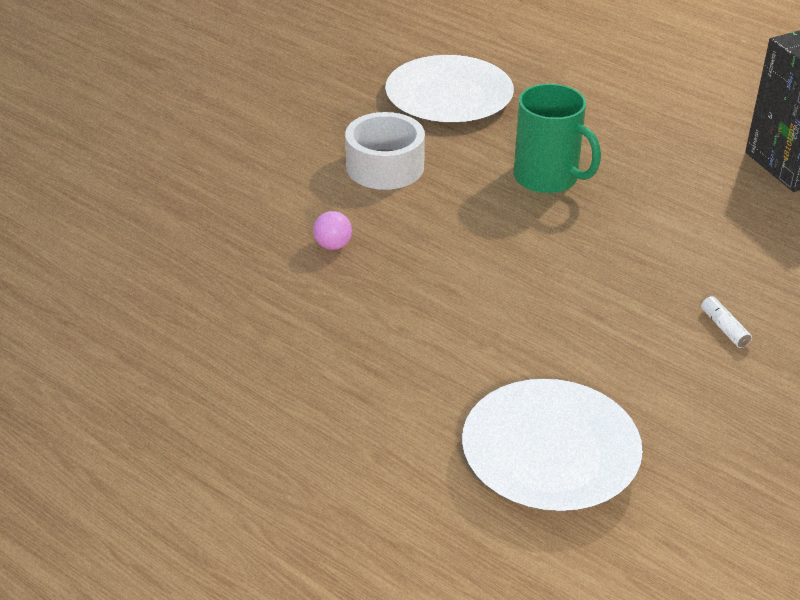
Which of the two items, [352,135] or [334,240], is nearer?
[334,240]

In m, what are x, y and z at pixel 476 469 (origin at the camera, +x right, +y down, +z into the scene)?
(0.069, 0.153, 1.164)

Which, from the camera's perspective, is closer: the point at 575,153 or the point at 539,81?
the point at 575,153

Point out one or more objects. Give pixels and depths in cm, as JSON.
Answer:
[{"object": "battery", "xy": [726, 322], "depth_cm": 132.6}, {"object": "plate", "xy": [449, 88], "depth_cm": 169.7}]

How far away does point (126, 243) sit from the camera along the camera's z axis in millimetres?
1448

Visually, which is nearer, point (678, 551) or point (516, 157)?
point (678, 551)

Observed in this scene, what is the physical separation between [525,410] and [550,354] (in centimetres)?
9.4

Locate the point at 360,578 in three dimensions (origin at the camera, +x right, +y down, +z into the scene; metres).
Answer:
(-0.034, 0.237, 1.098)

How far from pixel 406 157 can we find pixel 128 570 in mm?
617

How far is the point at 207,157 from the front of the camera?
1.579m

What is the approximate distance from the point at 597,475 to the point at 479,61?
0.732 meters

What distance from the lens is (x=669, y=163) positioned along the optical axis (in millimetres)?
1574

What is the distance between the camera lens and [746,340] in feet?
4.310

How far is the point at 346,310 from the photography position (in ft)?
4.471

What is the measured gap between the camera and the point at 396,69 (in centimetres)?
171.0

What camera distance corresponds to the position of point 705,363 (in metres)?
1.303

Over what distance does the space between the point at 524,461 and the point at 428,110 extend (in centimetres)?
61.0

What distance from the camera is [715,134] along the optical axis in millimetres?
1623
